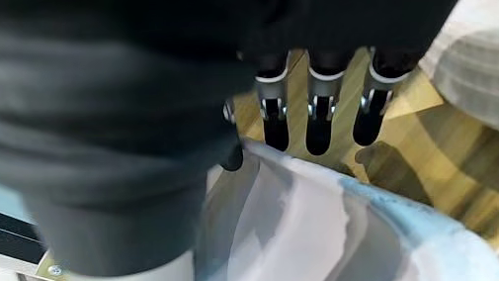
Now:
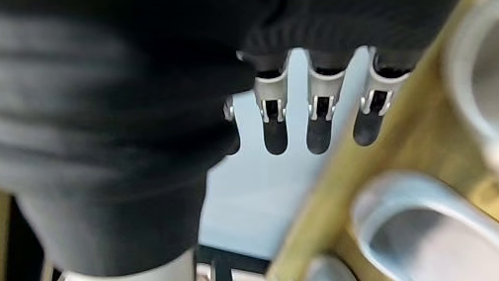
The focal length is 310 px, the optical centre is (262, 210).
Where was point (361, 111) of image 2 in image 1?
on the gripper
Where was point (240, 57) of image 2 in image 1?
on the gripper
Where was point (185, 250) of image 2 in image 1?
on the gripper
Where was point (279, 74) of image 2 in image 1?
on the gripper
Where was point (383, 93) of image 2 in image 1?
on the gripper
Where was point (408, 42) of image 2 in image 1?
on the gripper
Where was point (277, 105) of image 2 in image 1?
on the gripper
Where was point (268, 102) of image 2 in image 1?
on the gripper
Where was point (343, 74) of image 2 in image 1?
on the gripper
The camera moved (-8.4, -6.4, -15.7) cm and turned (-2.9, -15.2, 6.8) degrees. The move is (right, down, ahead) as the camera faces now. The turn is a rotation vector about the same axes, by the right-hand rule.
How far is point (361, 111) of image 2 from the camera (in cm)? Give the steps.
In image 1: it moves with the camera, so can't triangulate
Estimated depth ≈ 15.1 cm
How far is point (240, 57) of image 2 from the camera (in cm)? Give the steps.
In image 1: it moves with the camera, so can't triangulate
Estimated depth ≈ 5.8 cm
